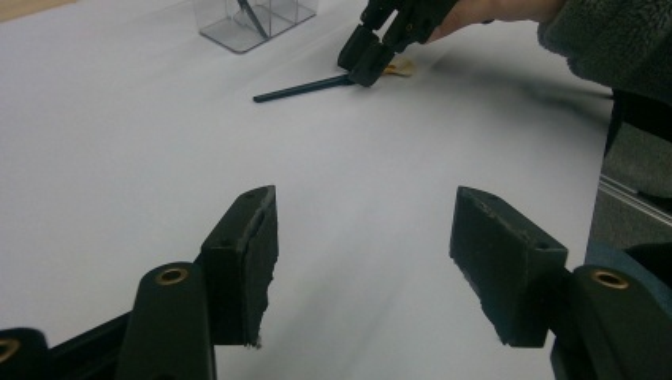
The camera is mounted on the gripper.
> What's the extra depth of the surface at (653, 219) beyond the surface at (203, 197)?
94.4 centimeters
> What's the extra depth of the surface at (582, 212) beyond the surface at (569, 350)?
19.9 centimeters
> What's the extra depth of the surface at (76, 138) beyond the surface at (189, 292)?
17.8 centimeters
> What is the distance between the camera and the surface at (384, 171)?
26.1 centimeters
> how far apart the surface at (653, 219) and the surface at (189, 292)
157.3 centimeters
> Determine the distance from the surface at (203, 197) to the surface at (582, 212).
28.1 centimeters
